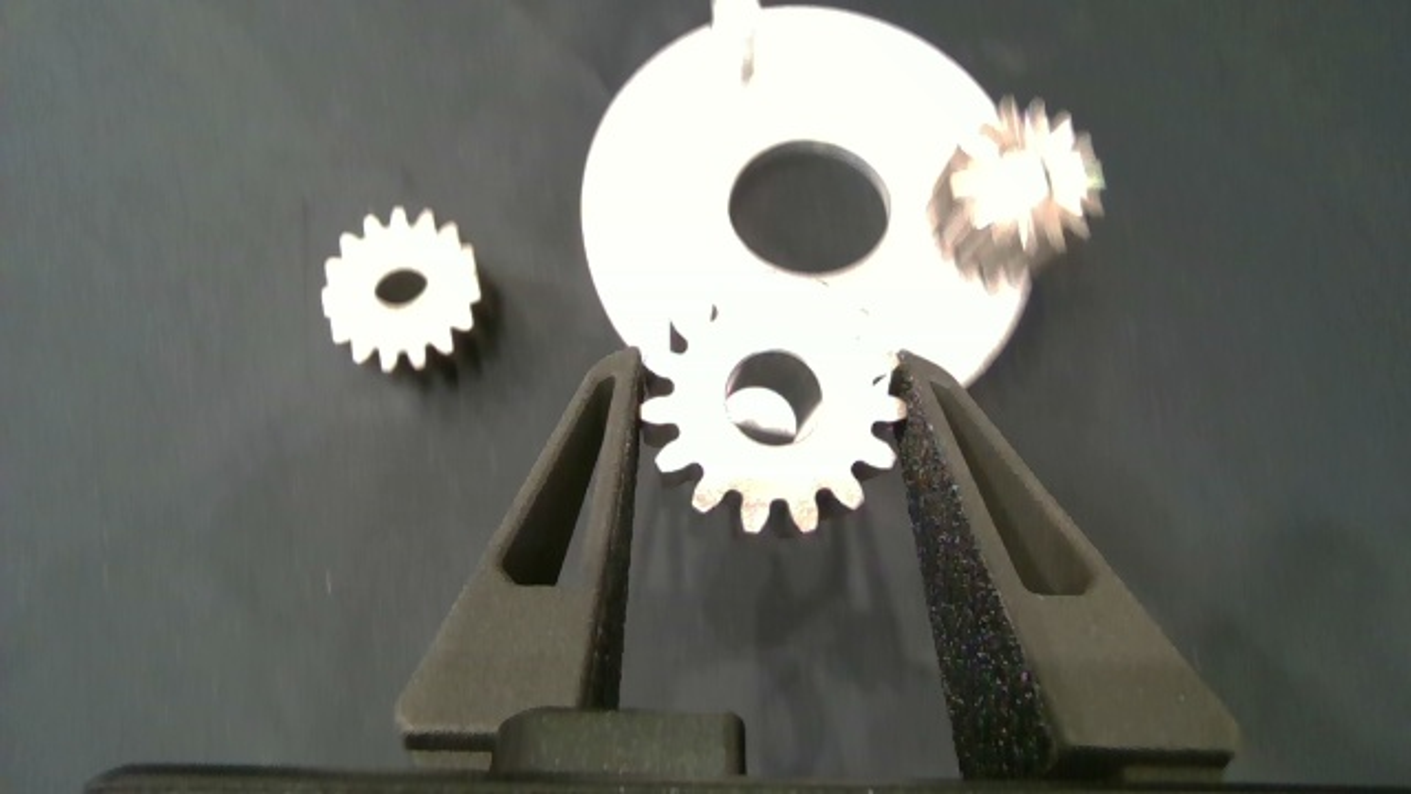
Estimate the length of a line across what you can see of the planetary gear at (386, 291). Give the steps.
Real size ≈ 4.1 cm
Opposite edges: (322, 302), (477, 276)
Apparent size = √((477 − 322)² + (302 − 276)²) = 157 px
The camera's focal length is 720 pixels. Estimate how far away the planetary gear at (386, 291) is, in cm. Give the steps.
Depth = focal length × real size ÷ apparent size = 720 × 4.1 ÷ 157 = 18.8 cm
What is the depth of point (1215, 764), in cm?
6.3
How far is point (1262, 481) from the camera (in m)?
0.205
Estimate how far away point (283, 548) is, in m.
0.193
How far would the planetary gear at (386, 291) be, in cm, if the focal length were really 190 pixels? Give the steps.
Depth = focal length × real size ÷ apparent size = 190 × 4.1 ÷ 157 = 5.0 cm
